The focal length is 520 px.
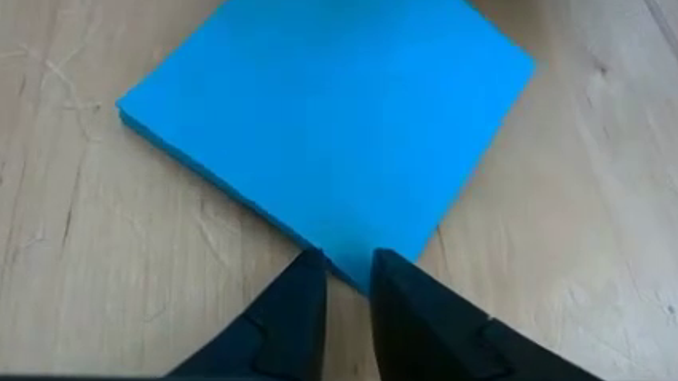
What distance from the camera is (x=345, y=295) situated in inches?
3.99

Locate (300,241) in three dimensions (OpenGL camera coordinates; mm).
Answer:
(-8, -10, -102)

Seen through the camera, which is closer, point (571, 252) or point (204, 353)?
point (204, 353)

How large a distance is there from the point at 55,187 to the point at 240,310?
0.043m

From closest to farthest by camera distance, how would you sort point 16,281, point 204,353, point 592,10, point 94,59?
point 204,353 → point 16,281 → point 94,59 → point 592,10

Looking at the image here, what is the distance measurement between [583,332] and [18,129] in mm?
122

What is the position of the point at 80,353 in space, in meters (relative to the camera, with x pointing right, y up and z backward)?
(-0.044, -0.028, -0.083)

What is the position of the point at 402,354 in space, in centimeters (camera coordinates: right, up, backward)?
(0.9, -2.3, -7.4)

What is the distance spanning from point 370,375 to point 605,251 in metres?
0.063

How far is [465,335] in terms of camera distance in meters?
0.070

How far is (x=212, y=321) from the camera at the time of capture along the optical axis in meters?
0.092

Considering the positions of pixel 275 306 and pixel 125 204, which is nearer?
pixel 275 306

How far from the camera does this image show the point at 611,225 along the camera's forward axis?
0.126 meters

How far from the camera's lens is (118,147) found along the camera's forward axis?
0.102 meters

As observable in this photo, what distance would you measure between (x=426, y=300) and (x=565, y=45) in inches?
4.00

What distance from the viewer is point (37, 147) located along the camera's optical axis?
9.7 cm

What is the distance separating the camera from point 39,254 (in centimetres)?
8.9

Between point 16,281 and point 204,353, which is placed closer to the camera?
point 204,353

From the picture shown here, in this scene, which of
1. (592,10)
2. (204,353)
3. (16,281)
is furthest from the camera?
(592,10)

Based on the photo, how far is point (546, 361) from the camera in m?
0.065

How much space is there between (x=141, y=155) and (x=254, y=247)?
0.100 ft

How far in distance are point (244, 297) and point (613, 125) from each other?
0.105 metres

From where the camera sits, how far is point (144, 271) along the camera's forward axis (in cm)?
9.2
